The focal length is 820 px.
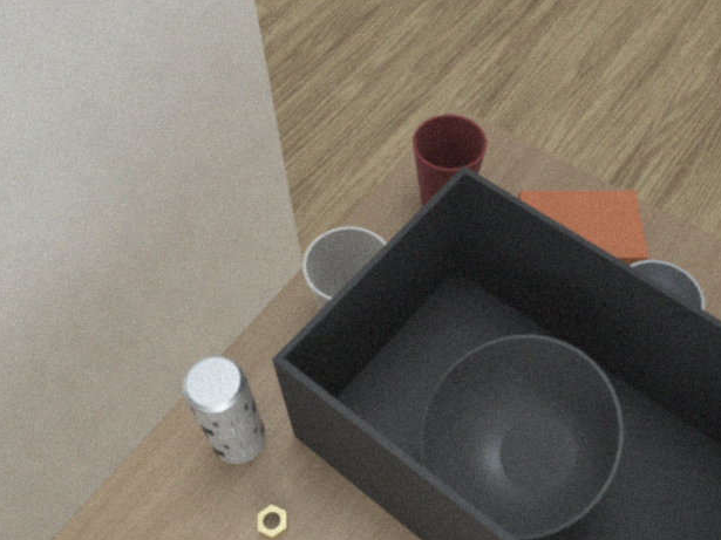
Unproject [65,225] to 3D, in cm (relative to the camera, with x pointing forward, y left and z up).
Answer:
(108.2, 38.5, 5.8)

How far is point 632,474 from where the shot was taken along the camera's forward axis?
2.515 ft

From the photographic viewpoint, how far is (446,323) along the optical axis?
86.3cm

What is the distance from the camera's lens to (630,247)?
2.894 feet

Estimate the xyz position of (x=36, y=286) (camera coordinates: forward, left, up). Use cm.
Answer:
(109.7, 42.8, -2.2)

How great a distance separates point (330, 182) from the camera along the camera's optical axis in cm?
191.9

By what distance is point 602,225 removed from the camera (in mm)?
899

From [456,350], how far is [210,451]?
0.875 ft

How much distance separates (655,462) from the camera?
0.772 m

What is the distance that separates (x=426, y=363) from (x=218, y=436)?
229 mm

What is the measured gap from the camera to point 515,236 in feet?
2.538

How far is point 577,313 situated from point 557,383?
88 millimetres

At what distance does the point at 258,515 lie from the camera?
29.56 inches

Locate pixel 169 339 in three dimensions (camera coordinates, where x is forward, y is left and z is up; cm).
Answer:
(144.7, 33.5, -12.2)

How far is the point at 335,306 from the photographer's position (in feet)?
2.264
